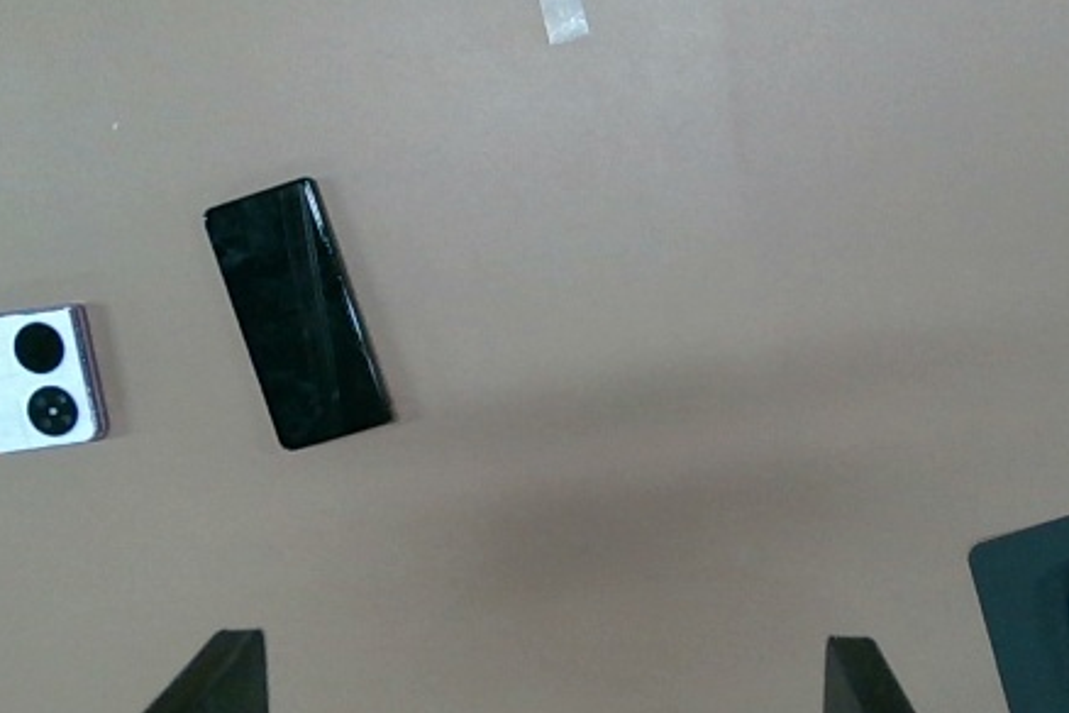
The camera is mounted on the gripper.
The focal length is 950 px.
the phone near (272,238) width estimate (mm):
73
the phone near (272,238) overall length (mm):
153
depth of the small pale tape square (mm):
553
